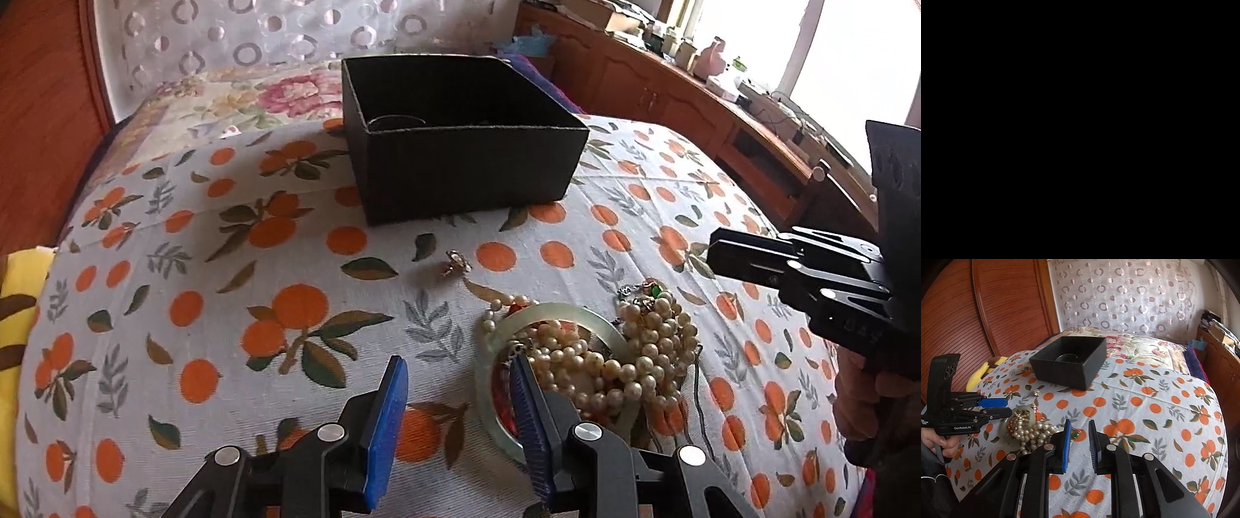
Query: What's the depth to the bedspread at (1160, 408)?
Result: 17.0 centimetres
Query: I want to know how far the small metal ornament at (1037, 392) is from the camera.
Result: 23.1 centimetres
Query: Can you tell if the yellow plush toy at (981, 372) is more than 20 centimetres away from the camera?
Result: yes
